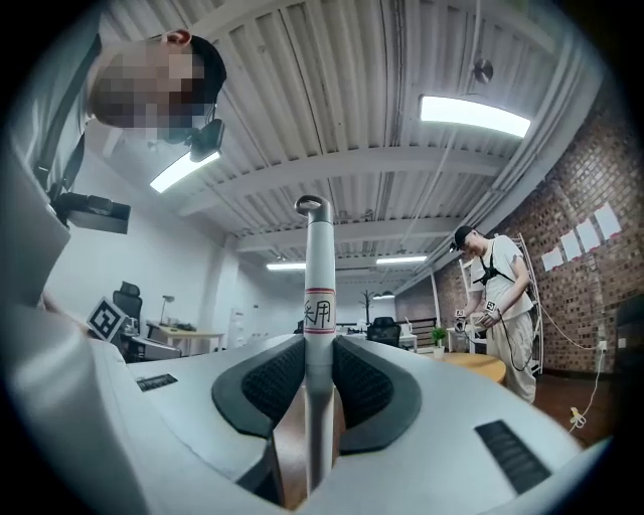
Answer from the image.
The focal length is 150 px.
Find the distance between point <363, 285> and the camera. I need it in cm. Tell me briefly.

Approximately 669 cm.

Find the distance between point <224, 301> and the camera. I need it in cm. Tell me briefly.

Approximately 368 cm.

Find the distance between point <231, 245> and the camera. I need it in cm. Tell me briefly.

Approximately 411 cm.

